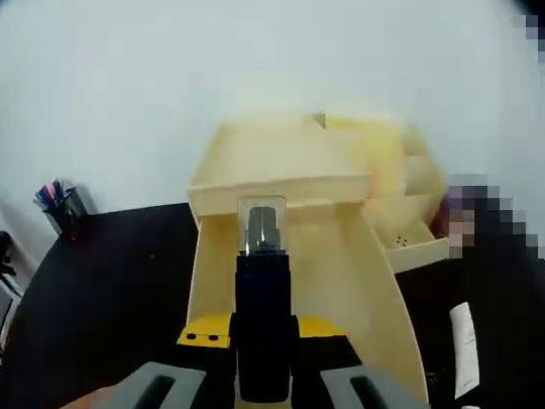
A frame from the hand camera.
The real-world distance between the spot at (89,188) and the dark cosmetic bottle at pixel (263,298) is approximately 18 inches.
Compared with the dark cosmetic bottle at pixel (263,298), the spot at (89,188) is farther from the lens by 10 inches.
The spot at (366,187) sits 6 inches from the camera.
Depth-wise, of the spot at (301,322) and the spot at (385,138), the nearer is the spot at (301,322).
